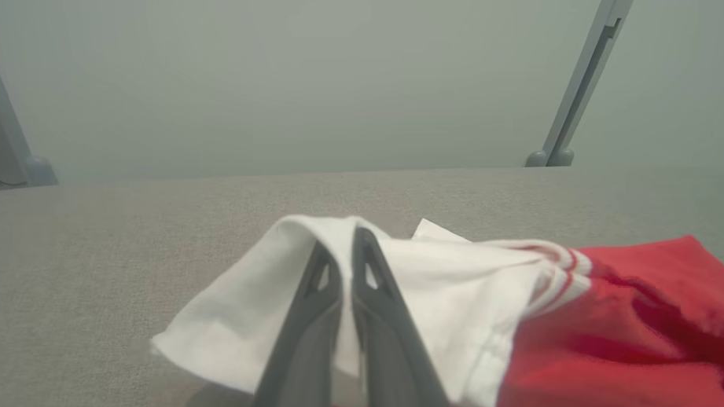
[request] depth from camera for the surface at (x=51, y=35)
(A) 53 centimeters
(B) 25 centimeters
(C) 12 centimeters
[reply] A
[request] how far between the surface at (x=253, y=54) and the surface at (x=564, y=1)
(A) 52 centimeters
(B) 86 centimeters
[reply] A
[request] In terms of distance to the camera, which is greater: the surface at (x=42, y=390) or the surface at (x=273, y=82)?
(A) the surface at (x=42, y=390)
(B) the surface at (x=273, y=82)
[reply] B
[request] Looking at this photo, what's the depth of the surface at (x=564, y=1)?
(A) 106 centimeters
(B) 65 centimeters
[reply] B
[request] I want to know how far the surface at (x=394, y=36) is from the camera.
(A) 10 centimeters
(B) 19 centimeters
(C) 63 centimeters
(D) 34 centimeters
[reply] C
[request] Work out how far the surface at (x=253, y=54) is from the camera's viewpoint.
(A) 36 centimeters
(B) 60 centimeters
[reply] B
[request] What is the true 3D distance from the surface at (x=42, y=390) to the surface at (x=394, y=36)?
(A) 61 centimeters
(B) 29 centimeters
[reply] A
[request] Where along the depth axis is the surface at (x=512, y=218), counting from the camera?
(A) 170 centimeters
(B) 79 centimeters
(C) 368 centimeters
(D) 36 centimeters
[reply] D
